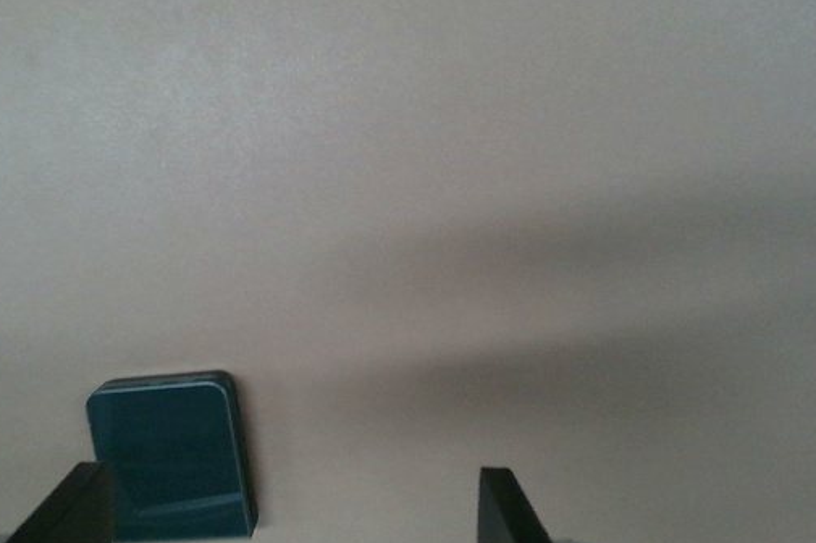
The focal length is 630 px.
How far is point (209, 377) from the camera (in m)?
0.30
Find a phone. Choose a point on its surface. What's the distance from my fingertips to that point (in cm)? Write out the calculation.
Where the fingertips would meet: pixel (300, 482), depth ≈ 16.4 cm
Phone: pixel (173, 454), depth ≈ 30.4 cm
Ahead = object depth − fingertip depth = 30.4 − 16.4 = 14.0 cm
Right of the fingertips ≈ -7.1 cm
Down from the fingertips ≈ 3.8 cm
Total distance = √(ahead² + right² + down²) = √(14.0² + (-7.1)² + 3.8²) = 16.2 cm
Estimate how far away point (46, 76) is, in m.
0.29
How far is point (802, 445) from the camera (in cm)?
29.1
